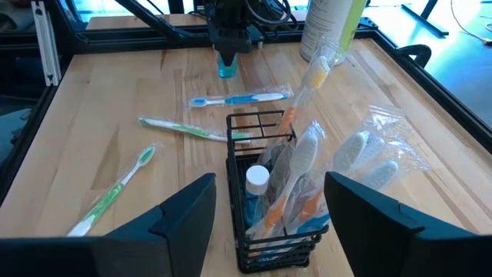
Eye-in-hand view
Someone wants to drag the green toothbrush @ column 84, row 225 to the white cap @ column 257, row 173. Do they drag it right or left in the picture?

right

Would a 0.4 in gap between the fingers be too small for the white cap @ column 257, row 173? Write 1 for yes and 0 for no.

1

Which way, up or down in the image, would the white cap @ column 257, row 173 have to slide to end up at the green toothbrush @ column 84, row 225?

down

